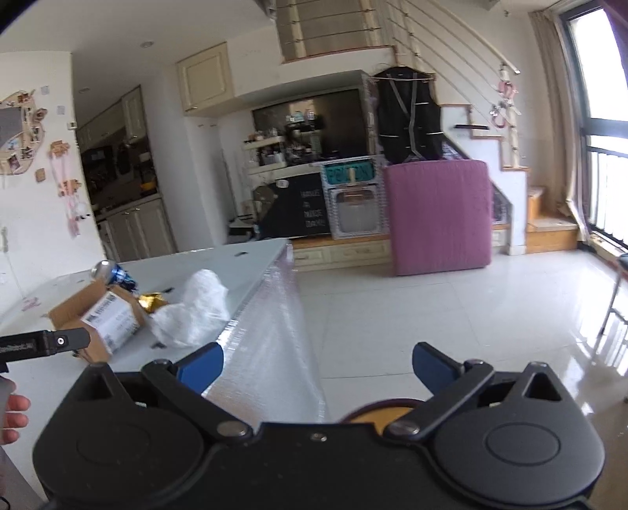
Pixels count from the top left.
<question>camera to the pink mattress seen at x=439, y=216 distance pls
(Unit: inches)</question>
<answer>About 71 inches from the camera.</answer>
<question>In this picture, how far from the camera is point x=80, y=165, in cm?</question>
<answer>Around 113 centimetres.</answer>
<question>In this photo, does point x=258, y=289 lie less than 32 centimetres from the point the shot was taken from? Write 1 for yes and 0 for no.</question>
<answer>0</answer>
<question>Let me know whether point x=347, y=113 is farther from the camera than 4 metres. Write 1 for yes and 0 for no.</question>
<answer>0</answer>
